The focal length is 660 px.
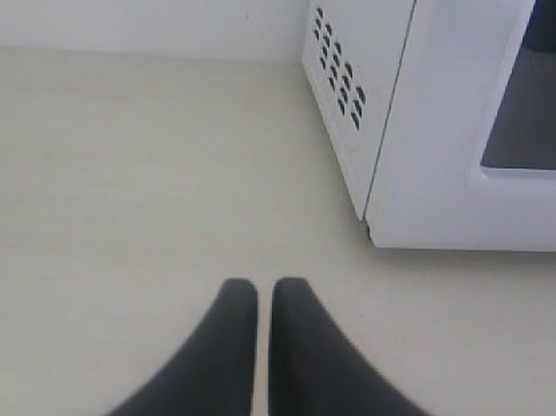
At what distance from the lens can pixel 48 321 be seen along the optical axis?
35.7 cm

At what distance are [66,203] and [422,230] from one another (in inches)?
9.14

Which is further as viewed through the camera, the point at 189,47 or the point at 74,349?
the point at 189,47

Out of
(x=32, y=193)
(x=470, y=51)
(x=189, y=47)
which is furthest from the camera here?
(x=189, y=47)

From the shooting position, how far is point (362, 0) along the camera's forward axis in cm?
43.2

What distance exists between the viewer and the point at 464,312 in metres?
0.39

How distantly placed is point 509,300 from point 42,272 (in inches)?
10.82

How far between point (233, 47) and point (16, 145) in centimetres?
22.5

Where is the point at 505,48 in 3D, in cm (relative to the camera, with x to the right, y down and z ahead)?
(11.5, -8.1, 33.3)

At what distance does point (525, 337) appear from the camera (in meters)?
0.37

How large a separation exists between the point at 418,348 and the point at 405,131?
0.12 meters

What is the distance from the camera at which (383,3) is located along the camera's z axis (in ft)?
1.28

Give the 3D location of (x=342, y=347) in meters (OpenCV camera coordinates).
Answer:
(0.009, 0.019, 0.091)

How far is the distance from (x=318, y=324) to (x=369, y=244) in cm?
33.6

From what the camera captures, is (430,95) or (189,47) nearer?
(430,95)

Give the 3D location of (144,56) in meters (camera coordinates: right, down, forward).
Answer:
(-0.129, -0.145, 0.626)

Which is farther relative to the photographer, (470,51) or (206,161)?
(206,161)

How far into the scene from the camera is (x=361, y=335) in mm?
364

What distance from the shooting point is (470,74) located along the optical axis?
1.117ft

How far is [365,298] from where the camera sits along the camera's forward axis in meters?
0.39

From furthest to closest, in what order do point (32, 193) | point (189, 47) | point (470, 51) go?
1. point (189, 47)
2. point (32, 193)
3. point (470, 51)

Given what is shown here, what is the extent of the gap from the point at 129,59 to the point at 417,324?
39.5 centimetres

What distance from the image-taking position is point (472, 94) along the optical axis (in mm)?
347
